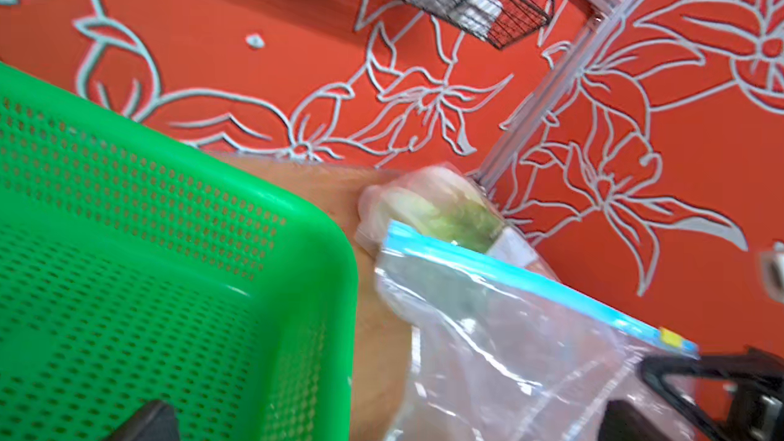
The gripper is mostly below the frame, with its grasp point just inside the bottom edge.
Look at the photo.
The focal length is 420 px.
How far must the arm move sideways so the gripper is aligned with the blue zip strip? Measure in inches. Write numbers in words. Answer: Right by four inches.
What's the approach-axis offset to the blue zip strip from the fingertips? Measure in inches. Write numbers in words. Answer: Six inches.
